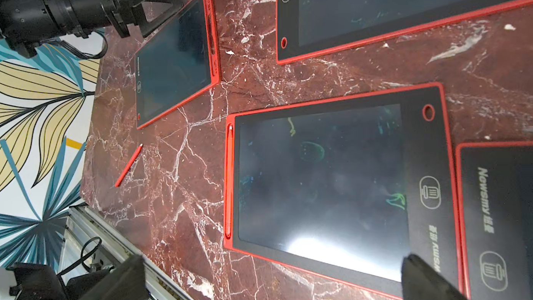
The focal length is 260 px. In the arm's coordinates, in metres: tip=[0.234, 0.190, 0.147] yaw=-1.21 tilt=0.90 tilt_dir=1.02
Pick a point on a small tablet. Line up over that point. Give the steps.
Small tablet: at (339, 188)
Going straight down, the gripper lands at: (377, 222)
Offset right in the image ≈ -0.029 m
Offset up in the image ≈ 0.023 m
Image right, in the arm's axes = (cos(yaw), sin(yaw)) = (cos(-1.21), sin(-1.21)) = (0.353, -0.936)
Image up, in the arm's axes = (-sin(yaw), cos(yaw)) = (0.936, 0.353)
Move = offset right × image right + offset up × image up = -0.029 × (0.353, -0.936) + 0.023 × (0.936, 0.353) = (0.011, 0.035) m
Goal = tip + move = (0.234, 0.190) + (0.011, 0.035) = (0.245, 0.225) m
Distance to move = √(0.011² + 0.035²) = 0.037 m
Lined up already (within 0.02 m)? 0.037 ≥ 0.02, so no
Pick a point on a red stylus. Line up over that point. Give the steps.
Red stylus: at (138, 150)
Going straight down, the gripper lands at: (377, 222)
Offset right in the image ≈ -0.397 m
Offset up in the image ≈ 0.071 m
Image right, in the arm's axes = (cos(yaw), sin(yaw)) = (cos(-1.21), sin(-1.21)) = (0.353, -0.936)
Image up, in the arm's axes = (-sin(yaw), cos(yaw)) = (0.936, 0.353)
Move = offset right × image right + offset up × image up = -0.397 × (0.353, -0.936) + 0.071 × (0.936, 0.353) = (-0.074, 0.397) m
Goal = tip + move = (0.234, 0.190) + (-0.074, 0.397) = (0.160, 0.587) m
Distance to move = √((-0.074)² + 0.397²) = 0.404 m
Lined up already (within 0.02 m)? 0.404 ≥ 0.02, so no
